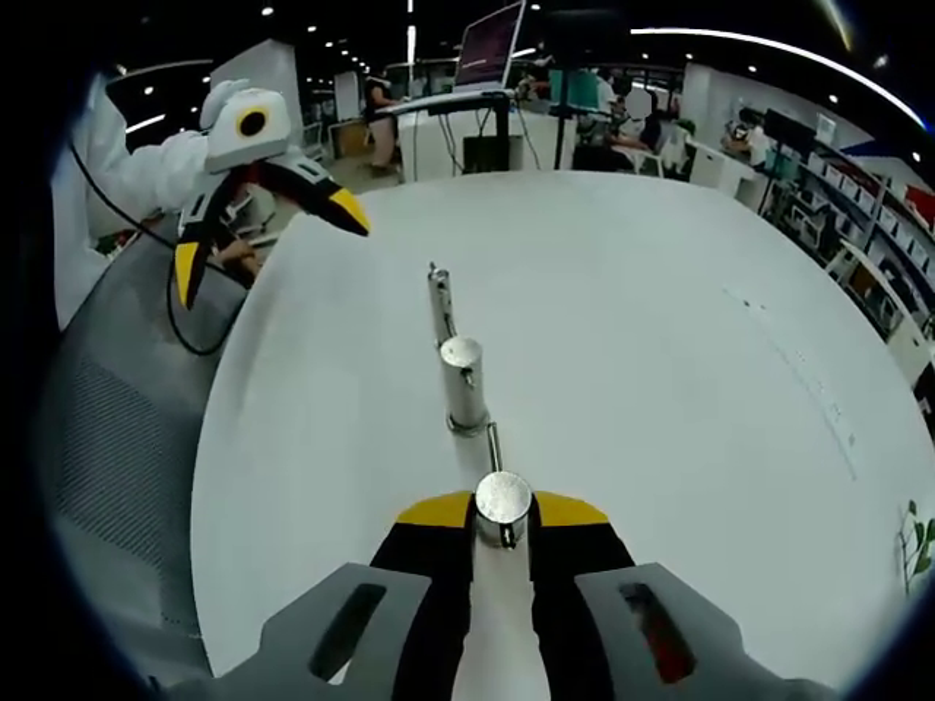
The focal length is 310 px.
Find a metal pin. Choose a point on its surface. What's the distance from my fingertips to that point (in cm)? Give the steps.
Where the fingertips would meet: at (496, 498), depth: about 12.5 cm
Metal pin: at (459, 354), depth: about 14.2 cm
Ahead = object depth - fingertip depth = 14.2 - 12.5 = 1.7 cm
Right of the fingertips: about -1.7 cm
Down from the fingertips: about -6.3 cm
Straight-line distance = sqrt(ahead^2 + right^2 + down^2) = sqrt(1.7^2 + (-1.7)^2 + (-6.3)^2) = 6.7 cm
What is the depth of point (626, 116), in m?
1.770
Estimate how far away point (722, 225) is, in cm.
44.9
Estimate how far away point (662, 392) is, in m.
0.203
